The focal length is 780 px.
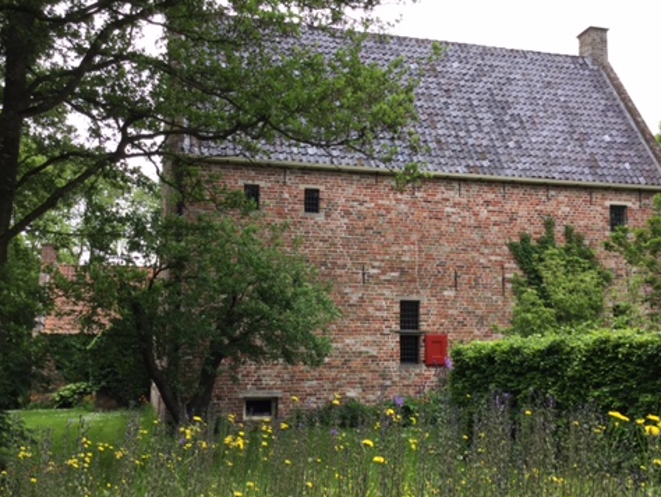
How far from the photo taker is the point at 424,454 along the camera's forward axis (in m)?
4.64

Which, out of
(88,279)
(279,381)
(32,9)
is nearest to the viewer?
(32,9)

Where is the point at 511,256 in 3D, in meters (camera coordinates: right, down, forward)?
(4.29, 0.18, 18.27)

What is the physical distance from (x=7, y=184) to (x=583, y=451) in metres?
8.55

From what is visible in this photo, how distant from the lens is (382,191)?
18.0 meters

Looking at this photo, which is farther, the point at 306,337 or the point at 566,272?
the point at 566,272

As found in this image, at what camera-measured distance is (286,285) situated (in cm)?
1336

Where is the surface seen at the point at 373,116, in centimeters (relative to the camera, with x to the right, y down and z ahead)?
(51, -156, 924)

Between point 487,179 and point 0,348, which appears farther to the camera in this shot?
point 487,179

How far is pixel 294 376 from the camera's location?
1698cm

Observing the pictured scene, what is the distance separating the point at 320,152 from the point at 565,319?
6.55 meters

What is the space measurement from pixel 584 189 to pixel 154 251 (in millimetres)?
11470

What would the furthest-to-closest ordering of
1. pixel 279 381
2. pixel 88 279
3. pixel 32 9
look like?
pixel 279 381 > pixel 88 279 > pixel 32 9

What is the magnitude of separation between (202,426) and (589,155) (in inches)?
500

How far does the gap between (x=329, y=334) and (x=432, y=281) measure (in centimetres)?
276

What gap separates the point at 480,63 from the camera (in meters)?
21.2

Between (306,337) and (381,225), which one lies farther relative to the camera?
(381,225)

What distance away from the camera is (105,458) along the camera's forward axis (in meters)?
11.4

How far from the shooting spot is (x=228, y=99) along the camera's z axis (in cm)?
964

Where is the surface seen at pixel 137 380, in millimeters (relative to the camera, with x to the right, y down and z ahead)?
(-3297, 2258, 13464)

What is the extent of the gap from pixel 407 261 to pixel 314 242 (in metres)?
2.22

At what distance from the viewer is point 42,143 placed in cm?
1233

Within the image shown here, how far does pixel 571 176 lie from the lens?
61.3 ft
